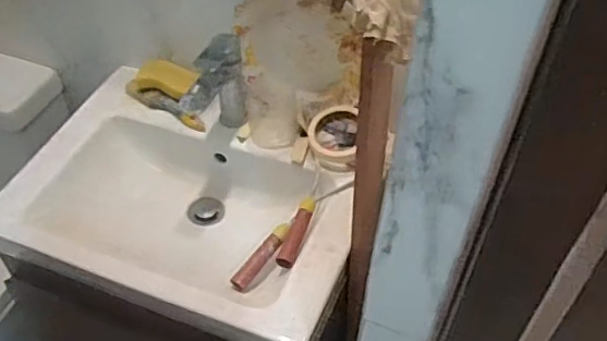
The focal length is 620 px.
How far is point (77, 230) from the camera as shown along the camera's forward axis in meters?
0.99

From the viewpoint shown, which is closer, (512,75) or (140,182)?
(512,75)

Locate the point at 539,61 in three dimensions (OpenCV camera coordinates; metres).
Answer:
(0.094, -0.042, 0.267)

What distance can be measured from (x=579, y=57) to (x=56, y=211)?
0.91 metres

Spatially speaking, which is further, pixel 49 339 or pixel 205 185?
pixel 49 339

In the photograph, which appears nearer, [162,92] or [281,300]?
[281,300]

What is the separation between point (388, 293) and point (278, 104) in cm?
69.9

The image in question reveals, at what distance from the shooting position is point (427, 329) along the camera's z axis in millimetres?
418

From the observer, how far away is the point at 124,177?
1056 mm

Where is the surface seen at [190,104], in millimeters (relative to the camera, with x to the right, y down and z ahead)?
(-172, -97, 934)

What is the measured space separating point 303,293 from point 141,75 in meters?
0.53

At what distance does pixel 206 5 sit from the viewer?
1370mm

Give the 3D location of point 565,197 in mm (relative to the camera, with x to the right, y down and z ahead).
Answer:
(117, 14, 293)

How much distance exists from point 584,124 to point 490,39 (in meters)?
0.05

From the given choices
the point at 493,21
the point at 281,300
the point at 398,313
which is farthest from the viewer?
the point at 281,300

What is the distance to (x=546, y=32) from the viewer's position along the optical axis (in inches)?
10.18

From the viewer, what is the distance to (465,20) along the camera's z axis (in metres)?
0.27

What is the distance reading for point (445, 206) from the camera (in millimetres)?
341

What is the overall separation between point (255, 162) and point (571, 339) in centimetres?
80.4

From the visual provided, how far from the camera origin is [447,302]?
392mm

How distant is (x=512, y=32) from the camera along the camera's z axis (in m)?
0.27

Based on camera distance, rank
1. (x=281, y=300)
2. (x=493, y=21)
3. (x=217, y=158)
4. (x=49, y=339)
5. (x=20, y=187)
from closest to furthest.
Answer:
(x=493, y=21) < (x=281, y=300) < (x=20, y=187) < (x=217, y=158) < (x=49, y=339)

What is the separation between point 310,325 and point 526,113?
58.4cm
